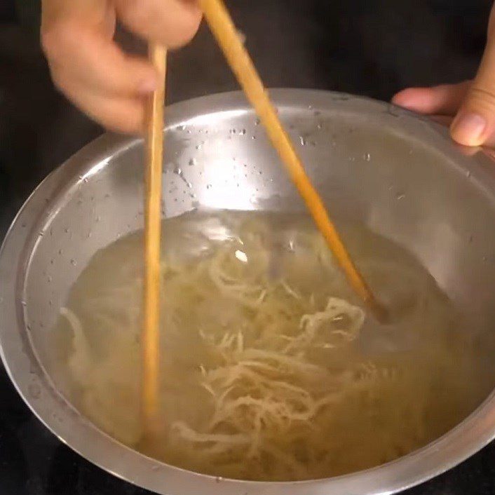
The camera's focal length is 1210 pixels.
> If you stretched a string from the point at (231, 270) straight to the wooden chopstick located at (153, 244), how long would it be?
~14.3 centimeters
> Please report the distance between the lens and the wooden chopstick located at (153, 244).
52.5 centimeters, roughly.
> What distance is the point at (289, 207) from the camera at?
Close to 67.6 centimeters.
> Can you measure the point at (187, 415) to the point at (252, 200)?
They're about 14.5 centimeters apart.
